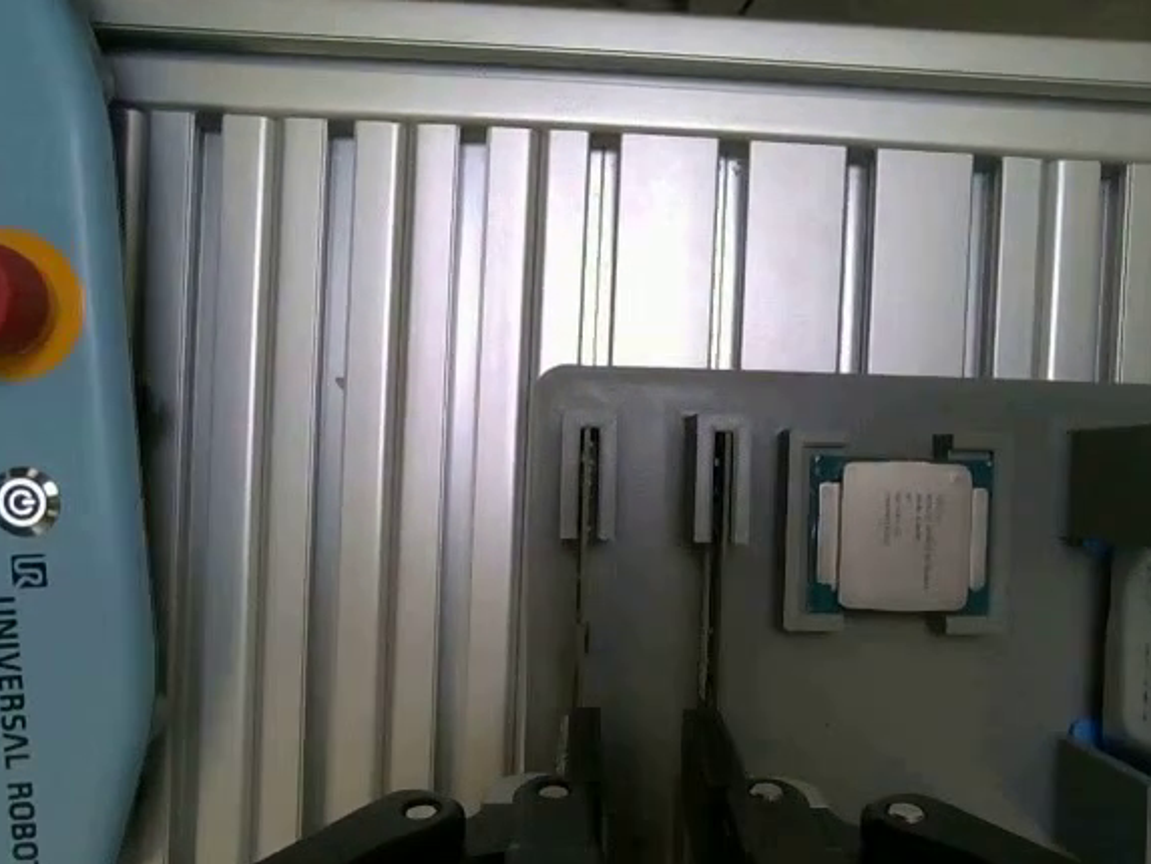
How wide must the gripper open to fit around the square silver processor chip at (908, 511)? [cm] I'd estimate 4 cm.
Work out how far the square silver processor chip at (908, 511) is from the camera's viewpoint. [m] About 0.22 m.
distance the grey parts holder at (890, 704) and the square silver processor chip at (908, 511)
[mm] ~60 mm
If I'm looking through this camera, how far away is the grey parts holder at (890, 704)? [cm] Depth: 24 cm.
